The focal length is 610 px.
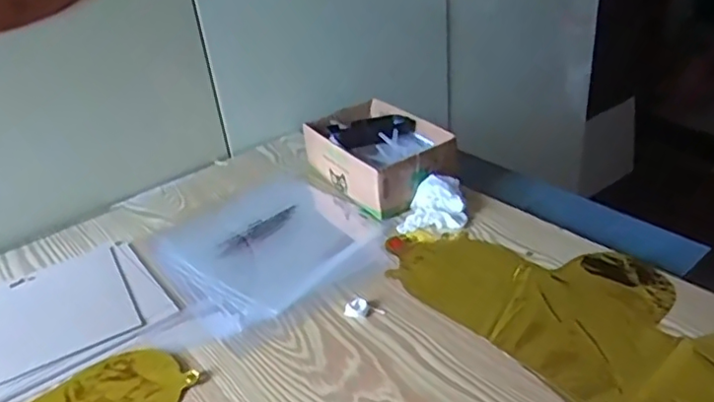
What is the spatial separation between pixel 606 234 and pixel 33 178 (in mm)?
736

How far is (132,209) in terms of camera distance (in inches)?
32.66

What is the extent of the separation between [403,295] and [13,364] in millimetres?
381

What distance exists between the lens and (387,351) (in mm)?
557

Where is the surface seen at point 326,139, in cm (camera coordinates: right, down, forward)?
(-3.9, -8.0, 78.3)

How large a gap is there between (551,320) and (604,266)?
111mm

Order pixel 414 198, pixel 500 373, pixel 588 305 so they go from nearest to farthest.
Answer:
1. pixel 500 373
2. pixel 588 305
3. pixel 414 198

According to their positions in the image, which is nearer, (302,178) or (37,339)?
(37,339)

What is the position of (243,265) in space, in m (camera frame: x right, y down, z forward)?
(-0.130, 0.074, 0.692)

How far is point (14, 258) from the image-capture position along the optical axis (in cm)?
74.3

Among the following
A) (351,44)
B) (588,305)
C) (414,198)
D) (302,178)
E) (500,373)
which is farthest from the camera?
(351,44)

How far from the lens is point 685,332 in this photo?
54.8cm

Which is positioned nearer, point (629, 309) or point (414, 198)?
point (629, 309)

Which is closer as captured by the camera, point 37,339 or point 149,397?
point 149,397

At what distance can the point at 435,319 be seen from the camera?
1.915ft

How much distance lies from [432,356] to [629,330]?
180 millimetres

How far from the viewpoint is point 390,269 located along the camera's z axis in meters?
0.647

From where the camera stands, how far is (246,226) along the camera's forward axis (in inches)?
29.97

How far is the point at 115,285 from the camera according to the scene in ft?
2.187

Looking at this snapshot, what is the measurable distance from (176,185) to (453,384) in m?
0.525

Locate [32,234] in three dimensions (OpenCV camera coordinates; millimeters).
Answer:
(-416, 42, 777)

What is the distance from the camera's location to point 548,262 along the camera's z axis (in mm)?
656

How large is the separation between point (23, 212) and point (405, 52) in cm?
77.6
